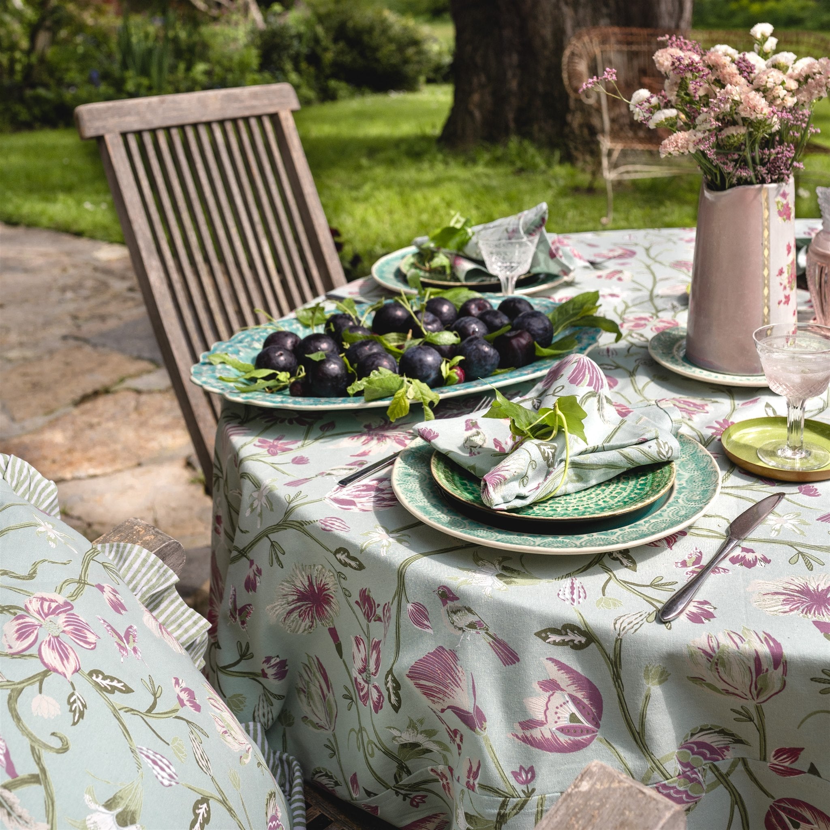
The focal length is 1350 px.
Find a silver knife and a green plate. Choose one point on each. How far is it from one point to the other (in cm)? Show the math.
Silver knife: pixel (724, 549), depth ~ 113.7 cm
Green plate: pixel (574, 542), depth ~ 113.7 cm
Offset across the image ~ 12.7 cm
Depth offset = 113.7 - 113.7 = 0.0 cm
Distance = sqrt(offset across the image**2 + depth offset**2) = sqrt(12.7**2 + 0.0**2) = 12.7 cm
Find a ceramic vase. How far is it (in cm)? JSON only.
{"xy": [740, 273], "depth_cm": 140.5}
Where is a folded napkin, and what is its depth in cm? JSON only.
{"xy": [548, 456], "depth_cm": 120.3}
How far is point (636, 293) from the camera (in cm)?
178.5
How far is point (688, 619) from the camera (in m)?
1.075
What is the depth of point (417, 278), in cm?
181.9
